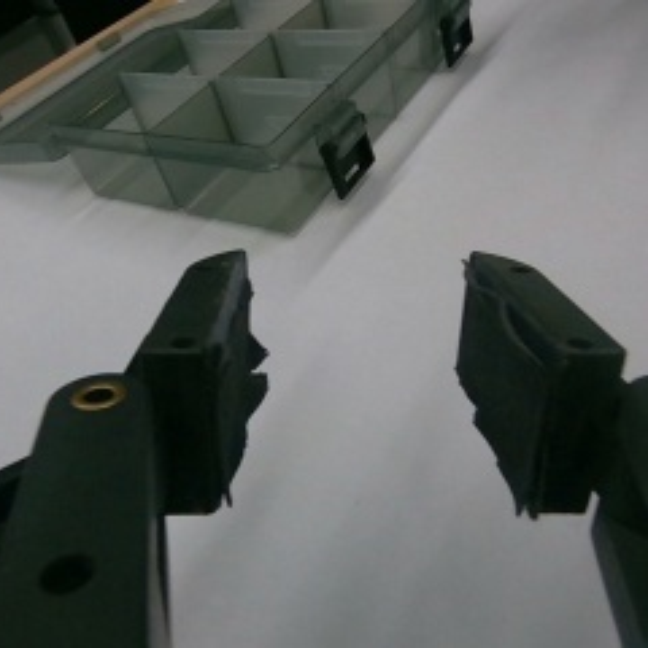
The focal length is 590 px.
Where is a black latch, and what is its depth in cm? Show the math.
Pixel: (344, 139)
Endpoints: (335, 108), (354, 184)
Apparent size = √((354 − 335)² + (184 − 108)²) = 78 px
True size ≈ 3.3 cm
Distance = focal length × true size ÷ apparent size = 590 × 3.3 ÷ 78 = 25.0 cm
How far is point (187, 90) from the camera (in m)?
0.273
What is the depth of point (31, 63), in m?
1.675
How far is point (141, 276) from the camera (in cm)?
24.5
